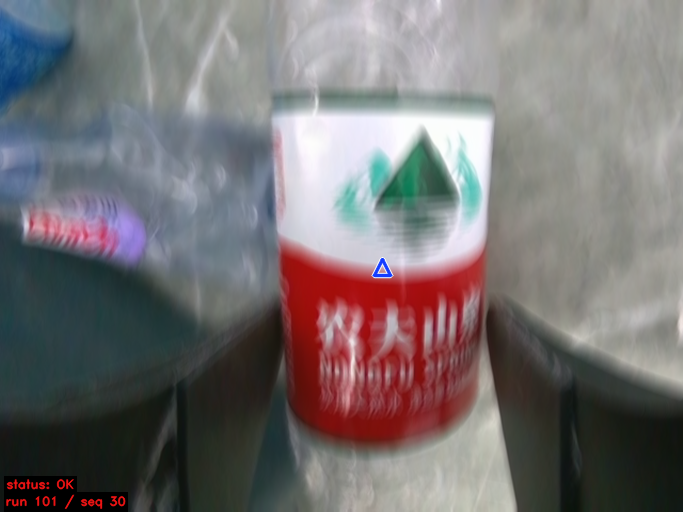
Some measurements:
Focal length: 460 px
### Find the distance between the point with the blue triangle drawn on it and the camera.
10.8 centimeters

